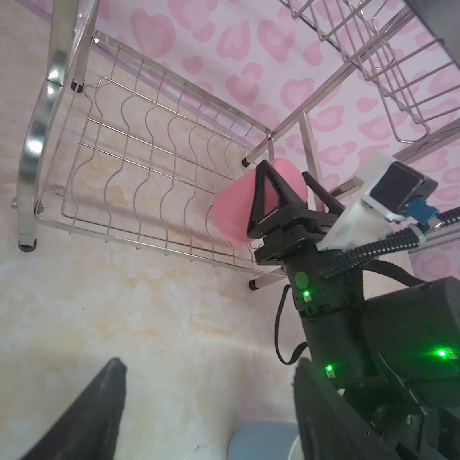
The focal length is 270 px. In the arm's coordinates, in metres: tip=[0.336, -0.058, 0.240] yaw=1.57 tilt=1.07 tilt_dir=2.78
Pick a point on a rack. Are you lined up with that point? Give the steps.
Rack: pixel (150, 145)
Where the gripper would land if lowered vertically: (77, 378)
Offset right in the picture ≈ 0.042 m
Offset up in the picture ≈ 0.300 m
Picture right, in the arm's axes = (cos(yaw), sin(yaw)) = (cos(1.57), sin(1.57)) = (0.001, 1.000)
Picture up, in the arm's axes = (-sin(yaw), cos(yaw)) = (-1.000, 0.001)
Move = offset right * picture right + offset up * picture up = 0.042 * (0.001, 1.000) + 0.300 * (-1.000, 0.001) = (-0.300, 0.042) m
Target = tip + move = (0.336, -0.058) + (-0.300, 0.042) = (0.036, -0.016) m
Length of the move = sqrt((-0.300)^2 + 0.042^2) = 0.303 m
Lined up (within 0.02 m)? 0.303 >= 0.02, so no
